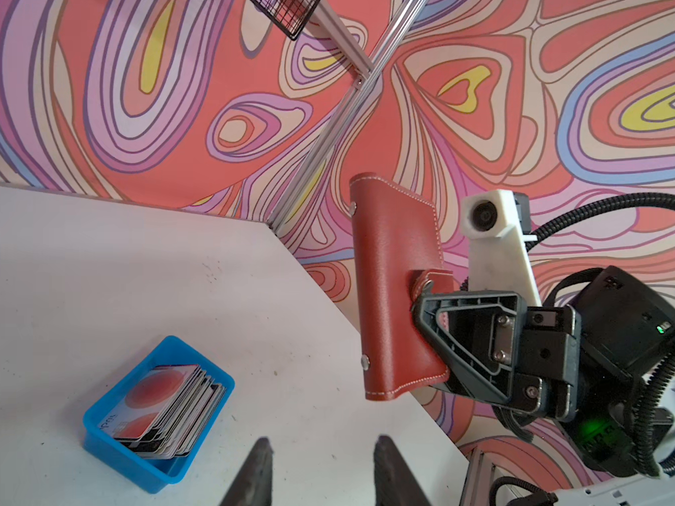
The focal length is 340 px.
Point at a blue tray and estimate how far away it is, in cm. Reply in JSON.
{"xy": [152, 474], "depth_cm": 27.5}
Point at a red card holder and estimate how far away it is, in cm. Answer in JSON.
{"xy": [399, 260], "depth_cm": 17.8}
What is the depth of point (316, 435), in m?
0.47
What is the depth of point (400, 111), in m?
0.81
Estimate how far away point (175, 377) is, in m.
0.35
